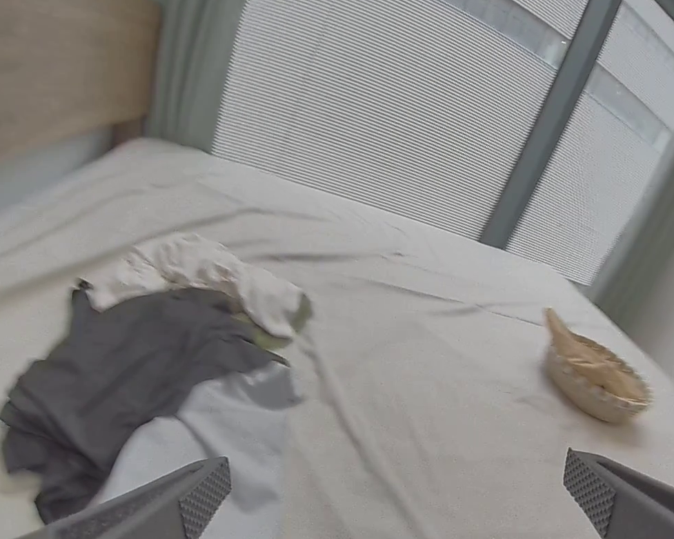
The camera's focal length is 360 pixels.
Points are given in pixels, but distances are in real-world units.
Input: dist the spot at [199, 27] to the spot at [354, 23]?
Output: ~0.57 m.
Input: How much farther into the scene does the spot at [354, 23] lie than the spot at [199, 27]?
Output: ~0.16 m.
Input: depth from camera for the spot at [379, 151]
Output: ~1.46 m.
